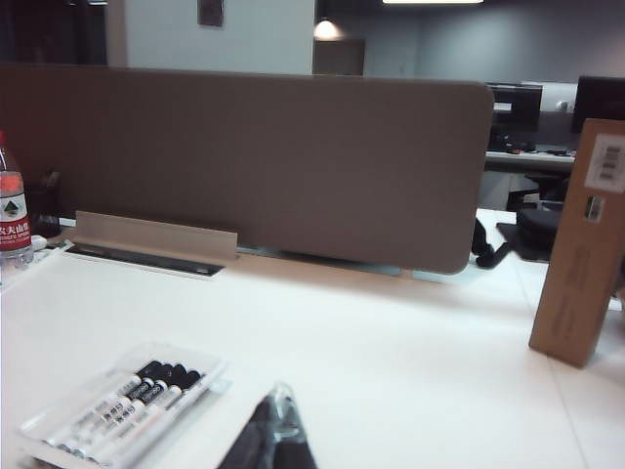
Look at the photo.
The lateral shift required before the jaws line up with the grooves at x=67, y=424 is 20.9 cm left.
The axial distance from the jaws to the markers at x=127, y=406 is 19.9 cm.
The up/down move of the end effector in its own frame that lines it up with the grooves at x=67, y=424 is 25.8 cm down.
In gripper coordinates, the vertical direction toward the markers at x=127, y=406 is down.
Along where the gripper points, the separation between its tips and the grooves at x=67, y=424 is 17.3 cm.
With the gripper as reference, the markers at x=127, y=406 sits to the left.
